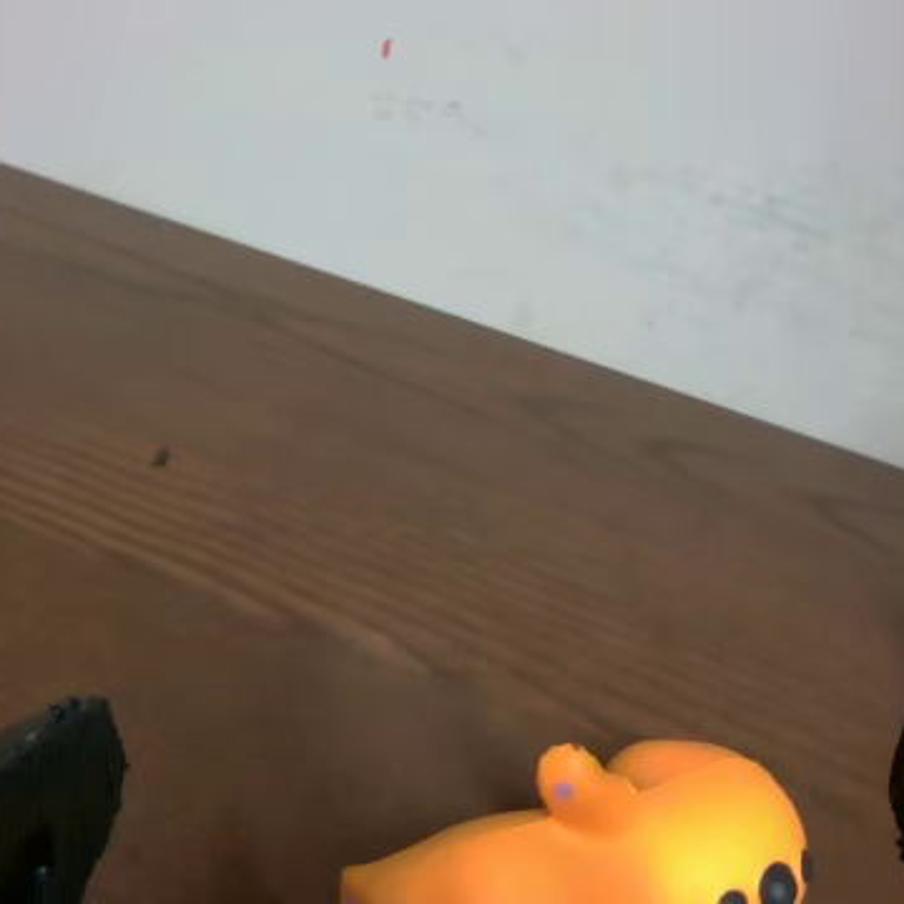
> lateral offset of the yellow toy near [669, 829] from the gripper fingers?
right 4.6 centimetres
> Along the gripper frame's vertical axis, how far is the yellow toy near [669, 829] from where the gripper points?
down 10.8 centimetres
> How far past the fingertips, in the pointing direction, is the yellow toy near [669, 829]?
7.6 centimetres
